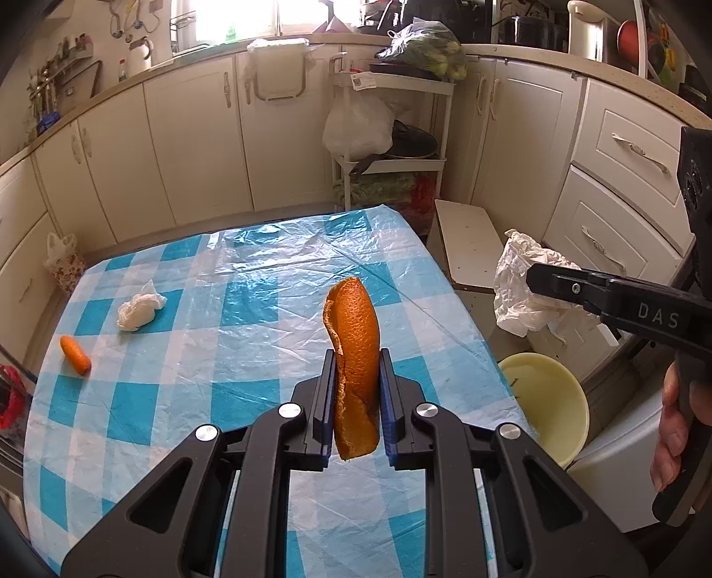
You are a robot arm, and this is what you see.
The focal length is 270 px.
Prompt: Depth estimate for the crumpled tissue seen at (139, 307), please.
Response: approx. 8.4 inches

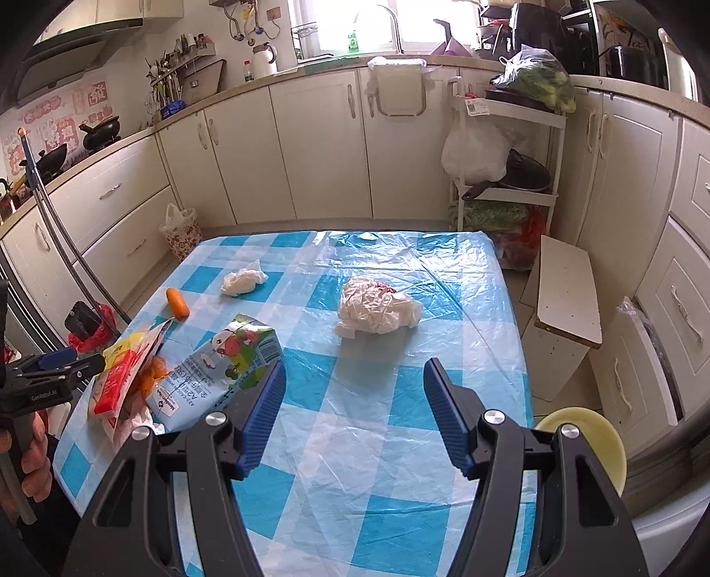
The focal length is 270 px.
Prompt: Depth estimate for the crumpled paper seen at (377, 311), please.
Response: approx. 9.0 inches

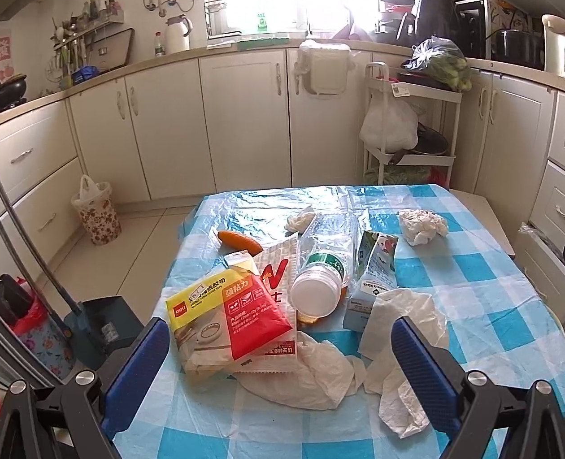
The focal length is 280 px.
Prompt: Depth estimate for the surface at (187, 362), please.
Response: approx. 8.4 inches

